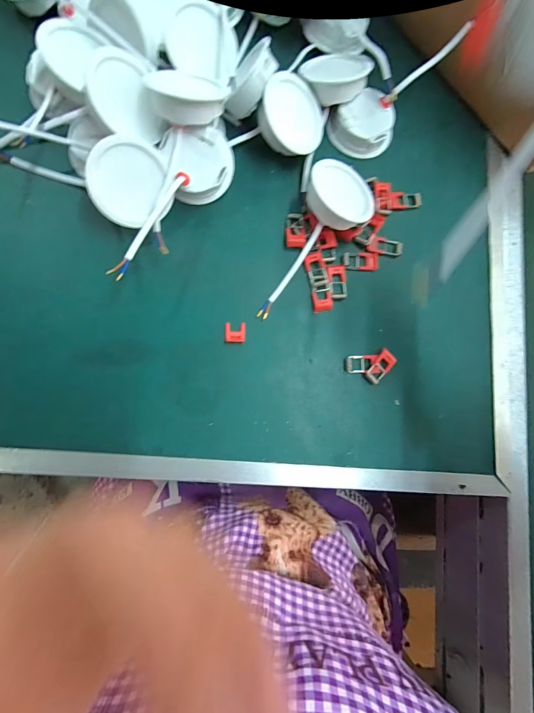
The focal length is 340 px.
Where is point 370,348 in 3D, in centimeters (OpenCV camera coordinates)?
(10.5, -0.8, 34.5)

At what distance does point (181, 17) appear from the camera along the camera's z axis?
1.025ft

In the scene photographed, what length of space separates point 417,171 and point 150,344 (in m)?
0.353

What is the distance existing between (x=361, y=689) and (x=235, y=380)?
0.229 metres

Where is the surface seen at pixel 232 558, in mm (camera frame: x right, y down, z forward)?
(-33, 192, 322)

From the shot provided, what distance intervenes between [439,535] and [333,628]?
304 mm

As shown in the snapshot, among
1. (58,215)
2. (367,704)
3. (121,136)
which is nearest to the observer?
(367,704)

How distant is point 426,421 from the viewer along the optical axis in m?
0.345

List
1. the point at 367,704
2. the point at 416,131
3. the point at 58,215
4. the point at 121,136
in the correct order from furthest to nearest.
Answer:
the point at 416,131 → the point at 58,215 → the point at 121,136 → the point at 367,704

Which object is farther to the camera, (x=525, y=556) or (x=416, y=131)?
(x=416, y=131)

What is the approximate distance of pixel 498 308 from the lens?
1.206 feet

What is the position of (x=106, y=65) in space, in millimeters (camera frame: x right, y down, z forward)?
(-132, -239, 277)

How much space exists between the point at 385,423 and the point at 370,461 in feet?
0.131

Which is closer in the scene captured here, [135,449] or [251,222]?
[135,449]

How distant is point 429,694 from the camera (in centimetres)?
20.4

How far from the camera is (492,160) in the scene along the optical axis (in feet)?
1.297

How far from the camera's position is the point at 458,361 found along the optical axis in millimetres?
359

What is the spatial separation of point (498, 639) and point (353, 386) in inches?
12.20

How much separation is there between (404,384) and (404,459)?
74 mm

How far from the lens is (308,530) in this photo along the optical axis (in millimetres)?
343

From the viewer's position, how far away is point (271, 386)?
33.3 centimetres

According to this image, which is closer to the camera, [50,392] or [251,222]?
[50,392]

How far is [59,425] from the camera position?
11.89 inches
